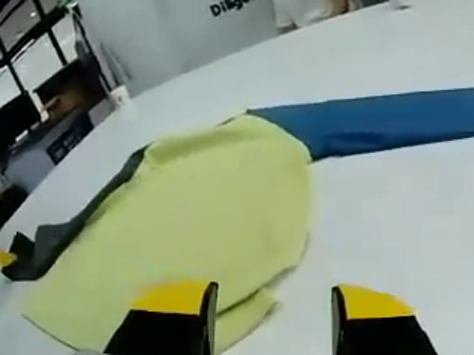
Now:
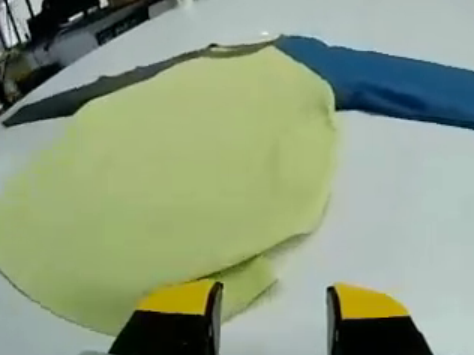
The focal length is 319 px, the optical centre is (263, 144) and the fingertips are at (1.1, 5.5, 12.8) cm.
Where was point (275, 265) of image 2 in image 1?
[274, 291]
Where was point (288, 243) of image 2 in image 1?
[282, 275]
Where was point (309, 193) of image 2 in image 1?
[294, 234]
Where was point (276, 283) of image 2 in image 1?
[277, 303]
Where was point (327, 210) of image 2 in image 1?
[308, 245]
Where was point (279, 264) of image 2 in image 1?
[277, 290]
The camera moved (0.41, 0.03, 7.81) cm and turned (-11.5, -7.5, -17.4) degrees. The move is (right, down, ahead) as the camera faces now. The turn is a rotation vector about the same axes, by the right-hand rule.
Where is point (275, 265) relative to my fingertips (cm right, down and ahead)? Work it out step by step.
In image 1: (274, 291)
Lens distortion: too large to triangulate
Estimated depth ≈ 16.4 cm
Right of the camera ≈ 0.7 cm
Down from the camera ≈ 6.6 cm
From the fingertips = (right, down, depth) - fingertips = (0.7, 6.6, 16.4) - (1.1, 5.5, 12.8) = (-0.4, 1.1, 3.6) cm
Between the fingers? no
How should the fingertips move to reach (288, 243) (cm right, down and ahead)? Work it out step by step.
In image 1: (282, 275)
Lens distortion: too large to triangulate
Estimated depth ≈ 17.6 cm
Right of the camera ≈ 1.4 cm
Down from the camera ≈ 5.7 cm
From the fingertips = (right, down, depth) - fingertips = (1.4, 5.7, 17.6) - (1.1, 5.5, 12.8) = (0.3, 0.2, 4.8) cm
Between the fingers? no
